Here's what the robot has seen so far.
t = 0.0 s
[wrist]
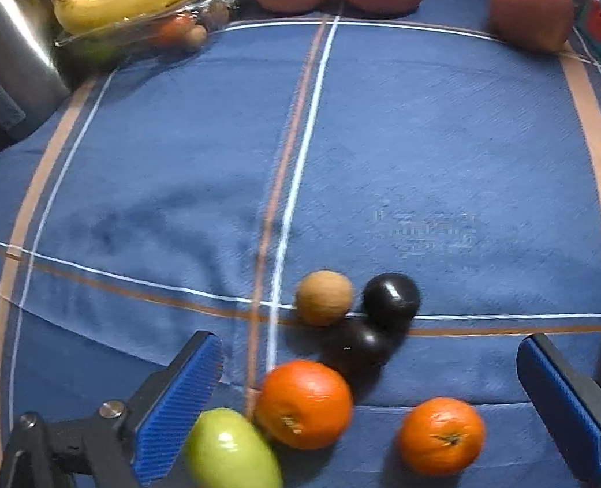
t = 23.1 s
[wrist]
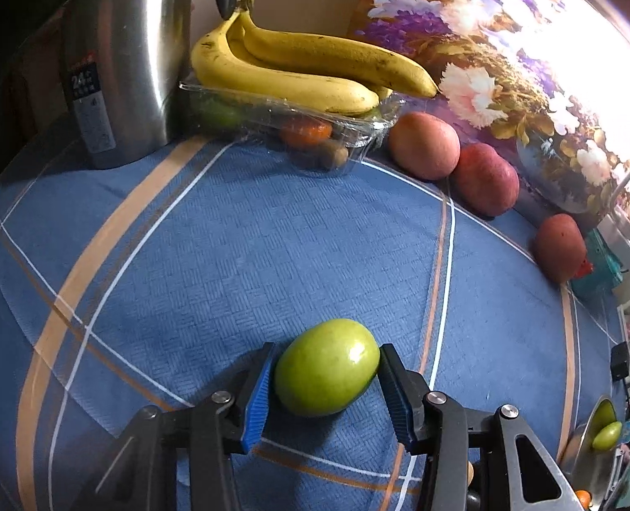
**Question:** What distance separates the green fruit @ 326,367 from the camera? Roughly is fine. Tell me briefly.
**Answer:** 91 mm, roughly.

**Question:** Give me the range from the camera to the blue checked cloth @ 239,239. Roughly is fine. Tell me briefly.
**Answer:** Roughly 151 mm from the viewpoint.

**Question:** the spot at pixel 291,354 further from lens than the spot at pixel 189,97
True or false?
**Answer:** False.

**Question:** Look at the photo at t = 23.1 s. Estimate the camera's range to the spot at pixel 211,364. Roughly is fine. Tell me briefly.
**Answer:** Its depth is about 111 mm.

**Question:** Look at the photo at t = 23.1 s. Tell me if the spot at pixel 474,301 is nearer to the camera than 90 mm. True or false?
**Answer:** False.

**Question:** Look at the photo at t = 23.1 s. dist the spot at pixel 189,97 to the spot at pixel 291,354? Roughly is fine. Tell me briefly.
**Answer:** That's roughly 218 mm.

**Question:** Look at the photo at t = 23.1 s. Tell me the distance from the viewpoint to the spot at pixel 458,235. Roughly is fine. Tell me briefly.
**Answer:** 195 mm or so.

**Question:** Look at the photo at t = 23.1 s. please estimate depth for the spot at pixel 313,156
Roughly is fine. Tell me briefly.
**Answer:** 195 mm from the camera.

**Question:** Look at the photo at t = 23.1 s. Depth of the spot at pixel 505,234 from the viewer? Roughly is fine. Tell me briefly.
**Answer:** I'd say 220 mm.

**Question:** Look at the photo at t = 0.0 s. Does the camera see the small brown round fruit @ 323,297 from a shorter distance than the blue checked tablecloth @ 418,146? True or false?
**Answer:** True.

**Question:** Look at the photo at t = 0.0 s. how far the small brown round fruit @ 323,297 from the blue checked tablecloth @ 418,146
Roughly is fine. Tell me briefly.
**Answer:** It comes to 108 mm.

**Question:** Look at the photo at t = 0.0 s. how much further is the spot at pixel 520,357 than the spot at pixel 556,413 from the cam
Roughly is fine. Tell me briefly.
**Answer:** The spot at pixel 520,357 sits 26 mm further back.

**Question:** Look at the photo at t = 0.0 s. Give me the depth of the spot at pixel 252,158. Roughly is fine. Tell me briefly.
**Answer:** Estimated at 209 mm.

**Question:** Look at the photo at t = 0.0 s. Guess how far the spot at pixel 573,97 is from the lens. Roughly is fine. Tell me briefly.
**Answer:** The spot at pixel 573,97 sits about 191 mm away.

